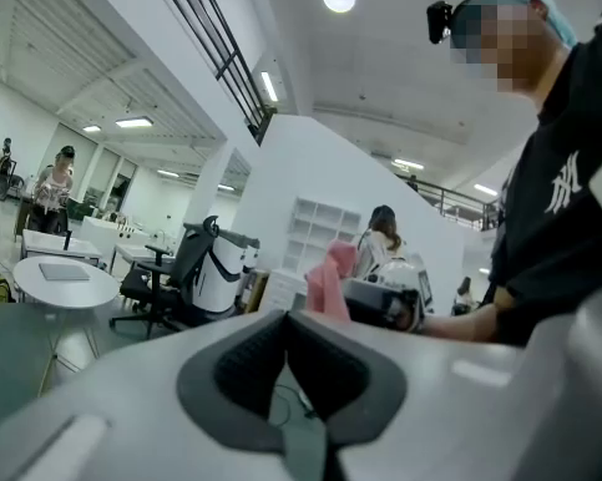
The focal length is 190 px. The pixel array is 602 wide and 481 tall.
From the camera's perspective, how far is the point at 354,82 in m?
4.138

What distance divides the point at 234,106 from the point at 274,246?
2412 millimetres

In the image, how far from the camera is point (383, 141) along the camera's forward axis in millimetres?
5667

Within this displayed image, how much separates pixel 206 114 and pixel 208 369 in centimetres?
283.8

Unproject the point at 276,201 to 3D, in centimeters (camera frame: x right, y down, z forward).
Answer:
(-44.1, -70.0, 326.4)

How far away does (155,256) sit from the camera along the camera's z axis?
6.784 ft

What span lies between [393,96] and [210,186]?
17.926 feet

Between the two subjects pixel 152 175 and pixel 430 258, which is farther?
pixel 152 175

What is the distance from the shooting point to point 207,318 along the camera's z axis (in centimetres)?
184.9

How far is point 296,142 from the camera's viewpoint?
11.177 ft

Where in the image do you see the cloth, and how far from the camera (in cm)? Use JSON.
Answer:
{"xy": [325, 279], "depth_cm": 20.0}

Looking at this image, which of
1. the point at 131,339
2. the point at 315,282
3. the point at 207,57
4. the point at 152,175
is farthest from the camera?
the point at 152,175

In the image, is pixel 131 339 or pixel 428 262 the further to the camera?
pixel 428 262

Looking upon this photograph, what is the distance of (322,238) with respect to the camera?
304.3 cm

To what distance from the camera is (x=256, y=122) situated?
348.4cm

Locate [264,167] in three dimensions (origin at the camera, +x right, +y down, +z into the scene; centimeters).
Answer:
(-69.3, -141.7, 341.0)

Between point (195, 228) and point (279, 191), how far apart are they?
5.847 feet

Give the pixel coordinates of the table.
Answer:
(64, 284)

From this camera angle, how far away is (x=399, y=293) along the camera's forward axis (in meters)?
0.225
